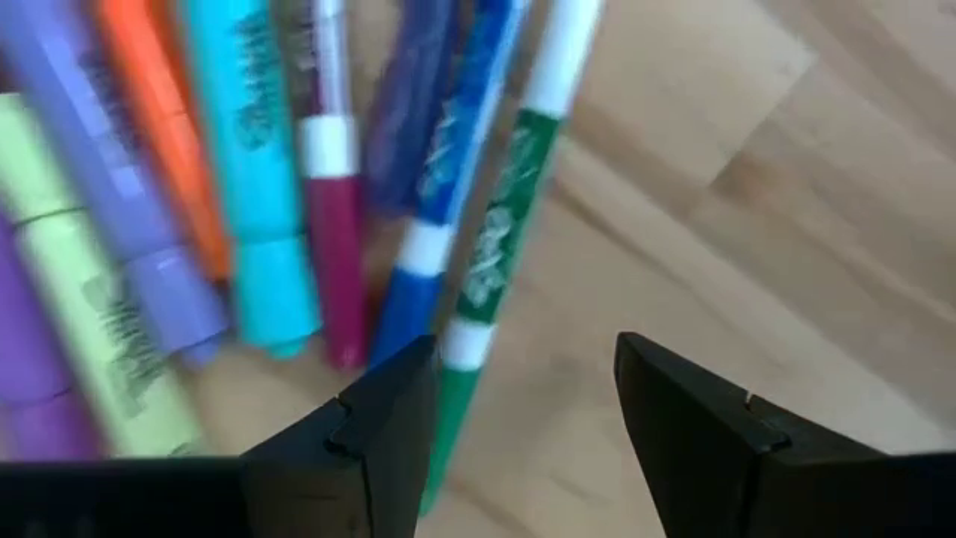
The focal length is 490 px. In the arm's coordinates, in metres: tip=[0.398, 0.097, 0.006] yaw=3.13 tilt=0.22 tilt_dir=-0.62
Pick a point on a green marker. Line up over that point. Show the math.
Green marker: pixel (493, 254)
Where the gripper would land: (537, 332)
Offset right in the picture ≈ -0.010 m
Offset up in the picture ≈ 0.021 m
Picture right, in the arm's axes = (cos(yaw), sin(yaw)) = (cos(3.13), sin(3.13)) = (-1.000, 0.012)
Picture up, in the arm's axes = (-sin(yaw), cos(yaw)) = (-0.012, -1.000)
Move = offset right × picture right + offset up × picture up = -0.010 × (-1.000, 0.012) + 0.021 × (-0.012, -1.000) = (0.010, -0.021) m
New position = tip + move = (0.398, 0.097) + (0.010, -0.021) = (0.408, 0.076) m
Length of the move = √(0.010² + (-0.021)²) = 0.023 m
Lined up before moving (within 0.02 m)? 0.023 ≥ 0.02, so no
